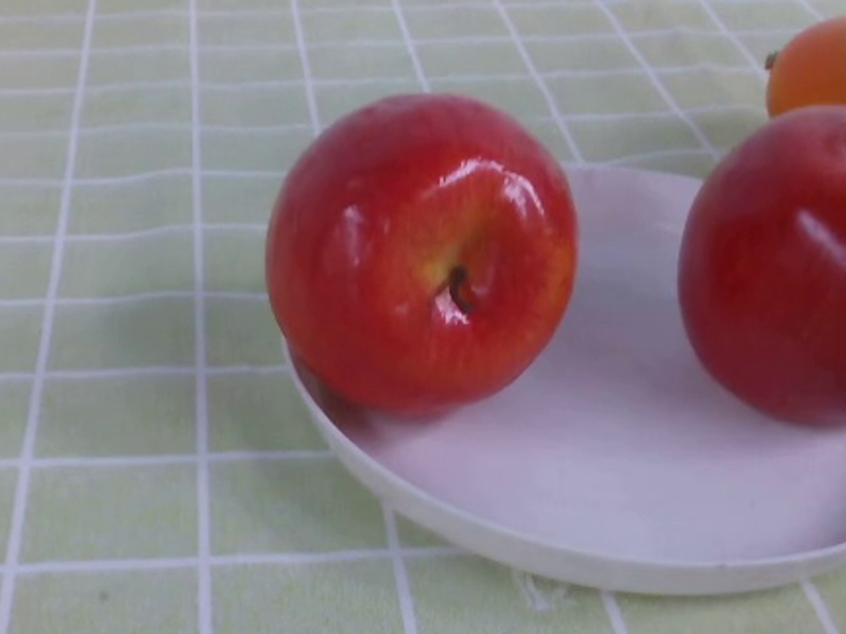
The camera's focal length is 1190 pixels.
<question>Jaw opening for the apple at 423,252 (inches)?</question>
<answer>3.1 inches</answer>
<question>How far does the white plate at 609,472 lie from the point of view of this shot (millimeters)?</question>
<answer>314 millimeters or so.</answer>
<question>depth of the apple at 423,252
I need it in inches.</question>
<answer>Looks like 11.1 inches.</answer>
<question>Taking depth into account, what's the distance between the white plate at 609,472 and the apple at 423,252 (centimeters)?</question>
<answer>Close to 8.1 centimeters.</answer>
